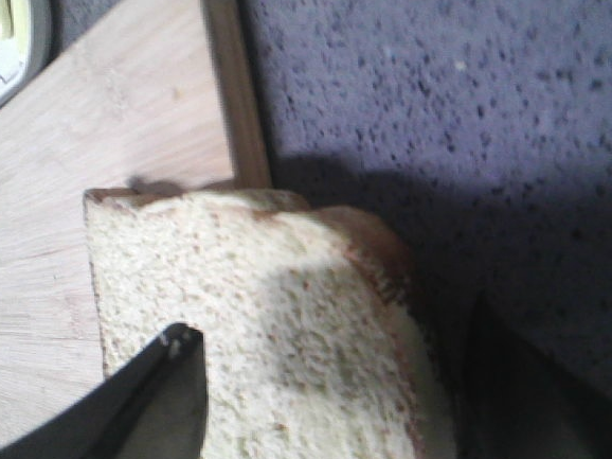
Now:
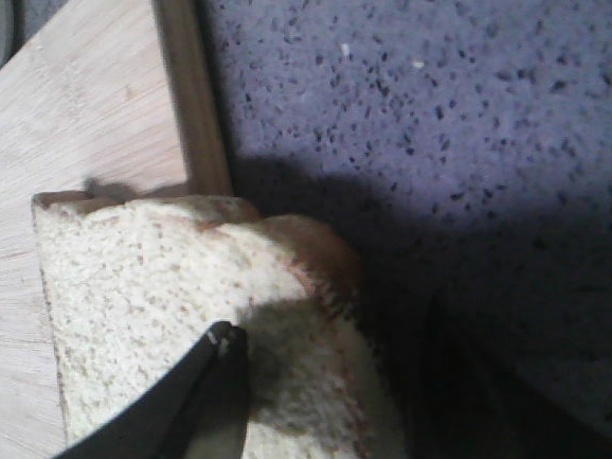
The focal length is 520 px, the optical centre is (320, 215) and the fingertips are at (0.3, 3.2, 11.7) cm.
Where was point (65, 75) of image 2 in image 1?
[109, 78]
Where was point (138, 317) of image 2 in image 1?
[192, 305]
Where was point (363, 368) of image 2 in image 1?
[415, 353]
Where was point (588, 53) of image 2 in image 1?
out of view
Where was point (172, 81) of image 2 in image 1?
[219, 82]
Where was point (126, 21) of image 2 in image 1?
[174, 26]
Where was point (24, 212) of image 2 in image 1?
[60, 211]
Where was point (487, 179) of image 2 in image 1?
[527, 174]
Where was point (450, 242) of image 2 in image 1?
[491, 234]
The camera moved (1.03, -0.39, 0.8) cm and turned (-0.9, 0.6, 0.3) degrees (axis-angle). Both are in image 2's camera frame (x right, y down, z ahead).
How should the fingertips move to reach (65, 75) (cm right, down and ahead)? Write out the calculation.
Match in image 1: (109, 78)
Lens distortion: small
Corrected for the turn = (109, 78) rotated by (0.9, -0.6, -0.3) degrees = (101, 70)
Parallax in x = 101 - 65 = 36 px
Pixels from centre = 101 - 320 = -219 px
Depth = (focal length * move right - pixels from centre * move ahead) / parallax = (520 * 1.03 - (-219) * 0.8) / 36 = (535.6 - (-175.2)) / 36 = 710.8 / 36 = 19.7 cm
Right of the camera = (x - centre x) * depth / focal length = (65 - 320) * 19.7 / 520 = -9.7 cm
Down from the camera = (y - centre y) * depth / focal length = (75 - 215) * 19.7 / 520 = -5.3 cm
From the fingertips = (right, down, depth) - fingertips = (-9.7, -5.3, 19.7) - (0.3, 3.2, 11.7) = (-10.0, -8.5, 8.0) cm
Between the fingers? no
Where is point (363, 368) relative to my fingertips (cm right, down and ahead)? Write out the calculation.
Match in image 1: (415, 353)
Lens distortion: small
Corrected for the turn = (415, 353) rotated by (0.9, -0.6, -0.3) degrees = (410, 344)
Parallax in x = 410 - 363 = 47 px
Pixels from centre = 410 - 320 = 90 px
Depth = (focal length * move right - pixels from centre * move ahead) / parallax = (520 * 1.03 - 90 * 0.8) / 47 = (535.6 - 72) / 47 = 463.6 / 47 = 9.9 cm
Right of the camera = (x - centre x) * depth / focal length = (363 - 320) * 9.9 / 520 = 0.8 cm
Down from the camera = (y - centre y) * depth / focal length = (368 - 215) * 9.9 / 520 = 2.9 cm
From the fingertips = (right, down, depth) - fingertips = (0.8, 2.9, 9.9) - (0.3, 3.2, 11.7) = (0.5, -0.3, -1.8) cm
Between the fingers? yes
